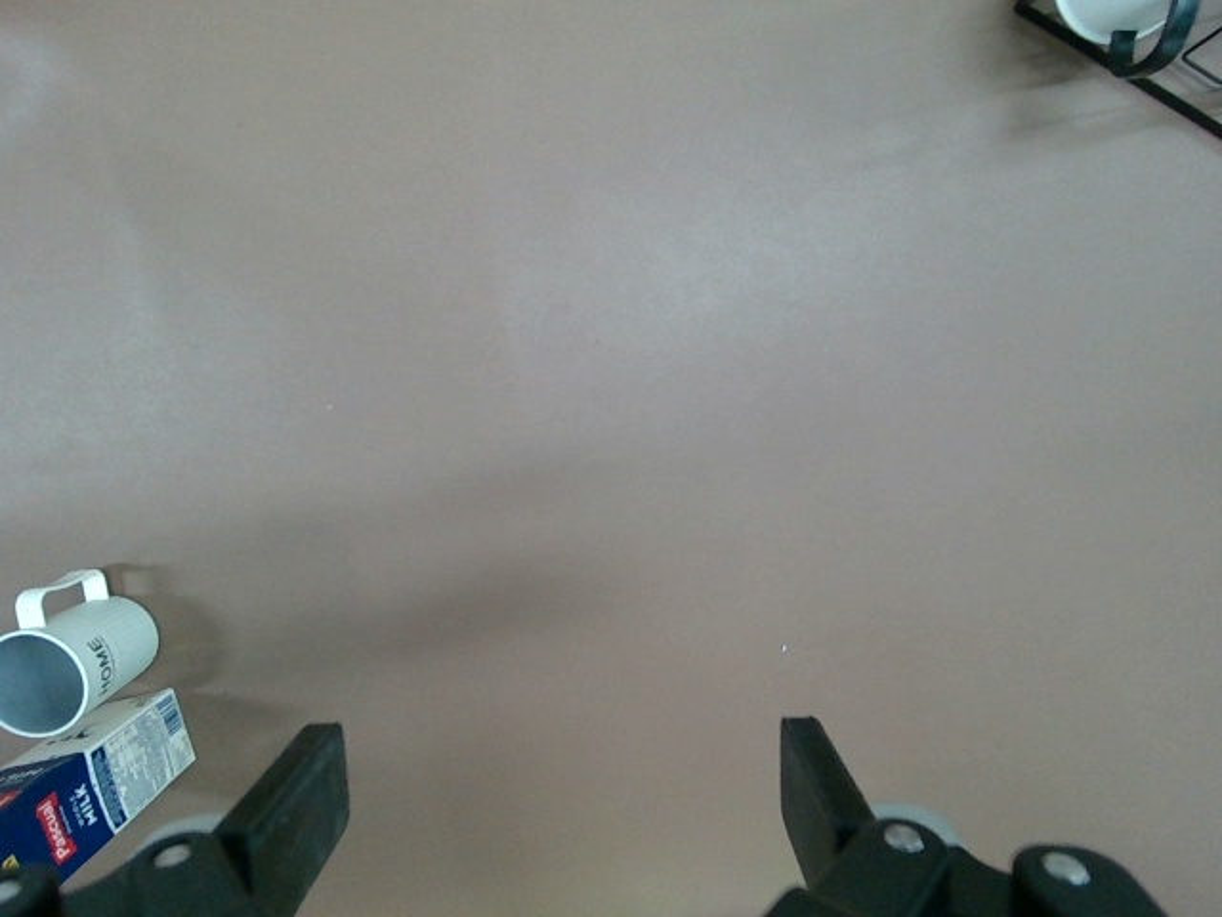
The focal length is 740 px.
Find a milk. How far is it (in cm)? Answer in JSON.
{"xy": [86, 791], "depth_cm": 52.3}
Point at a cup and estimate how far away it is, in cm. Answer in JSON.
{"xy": [67, 658], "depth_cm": 56.3}
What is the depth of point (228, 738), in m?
0.657
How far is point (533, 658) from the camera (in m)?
0.647
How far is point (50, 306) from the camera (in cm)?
60.1
